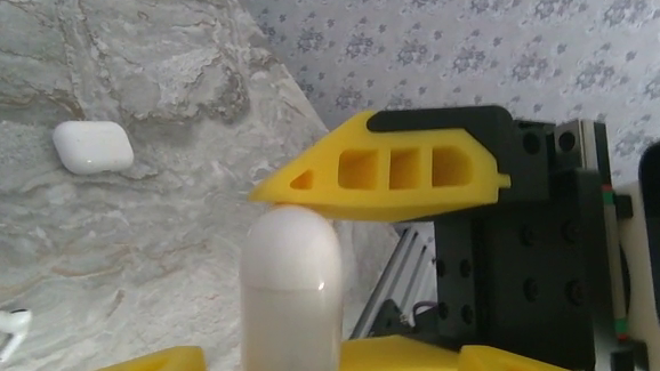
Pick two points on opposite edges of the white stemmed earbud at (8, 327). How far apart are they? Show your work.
Real span: about 2.6 cm
Opposite edges: (8, 311), (10, 355)
Span in the image = sqrt((10 - 8)^2 + (355 - 311)^2) = 44 px
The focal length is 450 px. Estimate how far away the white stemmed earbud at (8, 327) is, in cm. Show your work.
Distance from the camera = focal length * real span / span in the image = 450 * 2.6 / 44 = 26.6 cm
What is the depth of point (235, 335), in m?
0.403
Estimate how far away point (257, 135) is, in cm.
56.8
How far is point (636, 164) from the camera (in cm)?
65.3
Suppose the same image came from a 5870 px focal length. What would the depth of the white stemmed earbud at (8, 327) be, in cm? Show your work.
Distance from the camera = focal length * real span / span in the image = 5870 * 2.6 / 44 = 346.9 cm
